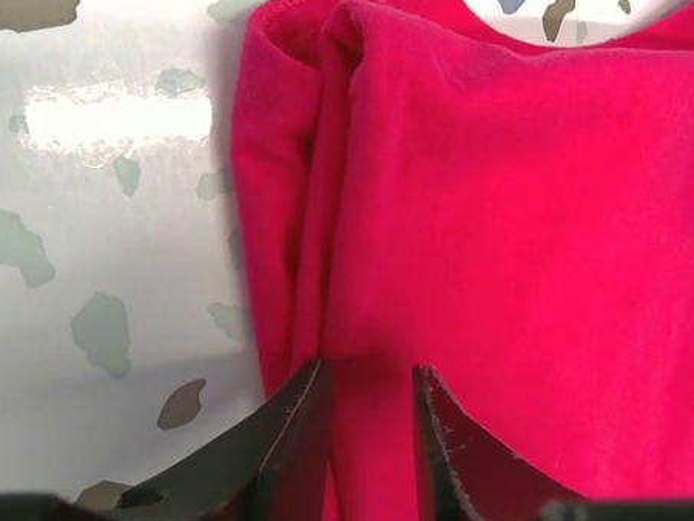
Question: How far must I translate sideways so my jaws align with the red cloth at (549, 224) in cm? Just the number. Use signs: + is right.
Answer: 5.6

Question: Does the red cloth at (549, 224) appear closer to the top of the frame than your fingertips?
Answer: yes

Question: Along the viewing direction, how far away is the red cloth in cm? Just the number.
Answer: 19.3

